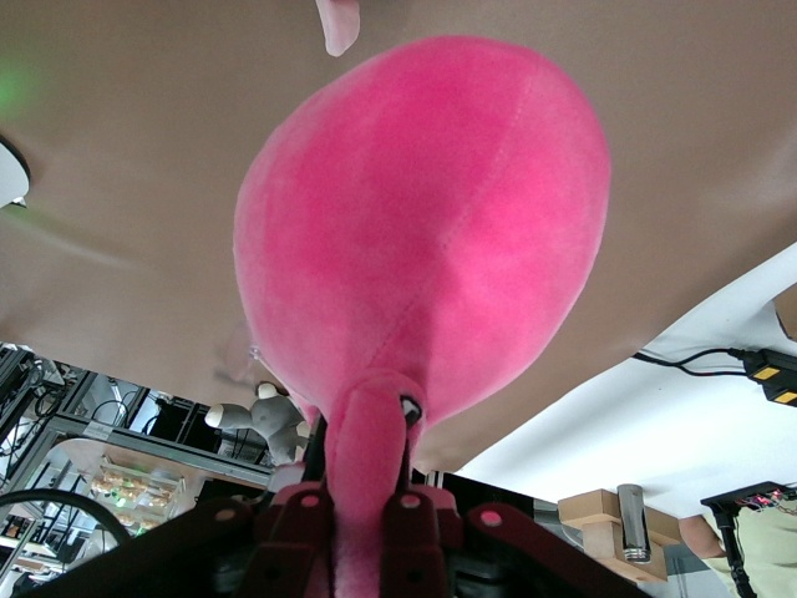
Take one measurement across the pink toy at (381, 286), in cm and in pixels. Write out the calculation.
Real span ≈ 10.5 cm
Opposite edges: (240, 190), (514, 376)
Span in the image = sqrt((514 - 240)^2 + (376 - 190)^2) = 331 px
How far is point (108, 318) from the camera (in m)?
0.99
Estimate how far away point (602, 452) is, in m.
1.11
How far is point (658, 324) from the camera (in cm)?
70.8
